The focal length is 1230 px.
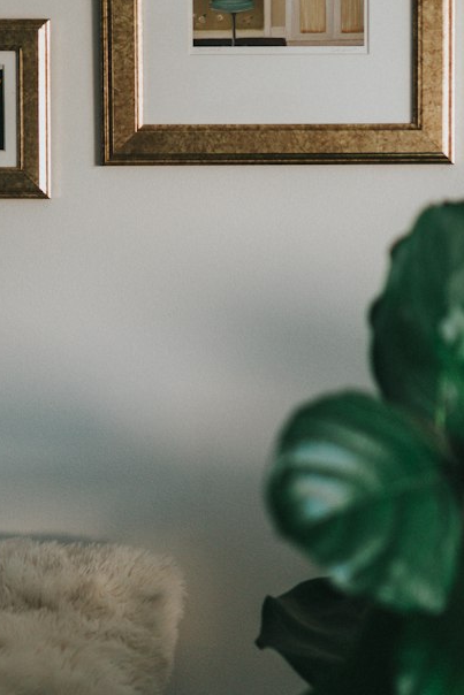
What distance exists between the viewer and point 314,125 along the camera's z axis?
157 cm

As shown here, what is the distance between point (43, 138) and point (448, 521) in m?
0.98

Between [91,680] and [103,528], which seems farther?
[103,528]

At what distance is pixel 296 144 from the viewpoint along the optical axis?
5.15 feet

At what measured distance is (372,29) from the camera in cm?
158

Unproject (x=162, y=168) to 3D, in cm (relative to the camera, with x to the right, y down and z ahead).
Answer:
(-9, -23, 158)

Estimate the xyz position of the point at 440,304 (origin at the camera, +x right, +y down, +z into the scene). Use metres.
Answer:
(0.14, -0.03, 0.85)

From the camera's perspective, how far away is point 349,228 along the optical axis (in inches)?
62.4

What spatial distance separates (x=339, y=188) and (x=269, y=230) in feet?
0.34

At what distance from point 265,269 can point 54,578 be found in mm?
481

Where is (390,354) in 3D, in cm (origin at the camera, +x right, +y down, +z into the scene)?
(11, 1, 86)

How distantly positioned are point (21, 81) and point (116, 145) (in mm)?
145

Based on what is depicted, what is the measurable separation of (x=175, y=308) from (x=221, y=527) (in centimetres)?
29

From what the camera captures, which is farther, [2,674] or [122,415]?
[122,415]

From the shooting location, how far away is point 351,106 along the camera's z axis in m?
1.58

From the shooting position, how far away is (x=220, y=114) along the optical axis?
1.57m

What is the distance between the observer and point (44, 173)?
5.14 ft

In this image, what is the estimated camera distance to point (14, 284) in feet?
5.17

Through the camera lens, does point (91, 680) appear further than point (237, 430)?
No

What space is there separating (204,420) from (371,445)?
866 millimetres

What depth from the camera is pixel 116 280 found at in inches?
62.2
